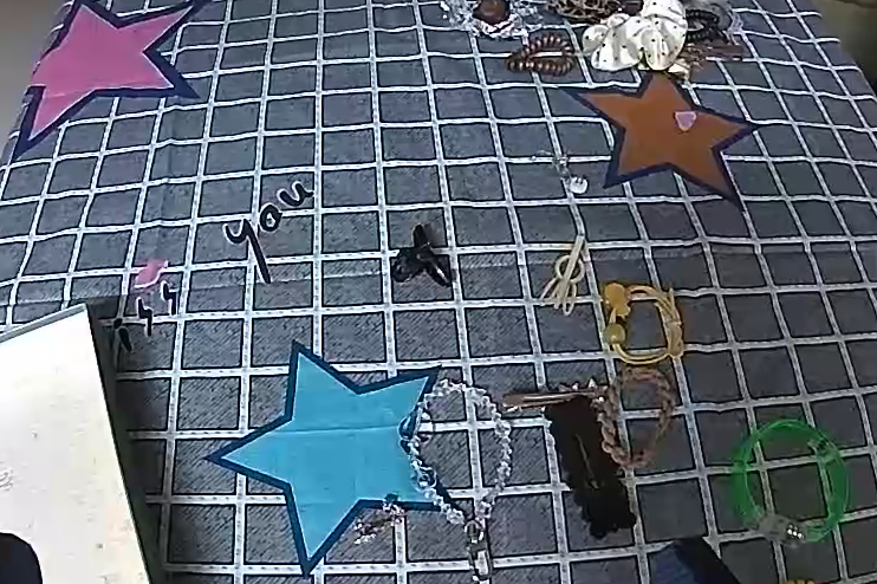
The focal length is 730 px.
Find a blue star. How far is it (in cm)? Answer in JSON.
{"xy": [336, 453], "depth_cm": 39.3}
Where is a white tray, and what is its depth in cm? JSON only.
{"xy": [1, 438], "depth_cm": 41.1}
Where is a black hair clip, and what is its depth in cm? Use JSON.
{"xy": [422, 255], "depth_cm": 43.6}
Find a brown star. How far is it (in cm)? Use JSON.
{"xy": [658, 128], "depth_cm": 49.1}
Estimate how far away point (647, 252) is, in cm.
43.7
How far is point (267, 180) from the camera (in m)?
0.495
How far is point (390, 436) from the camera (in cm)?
39.5
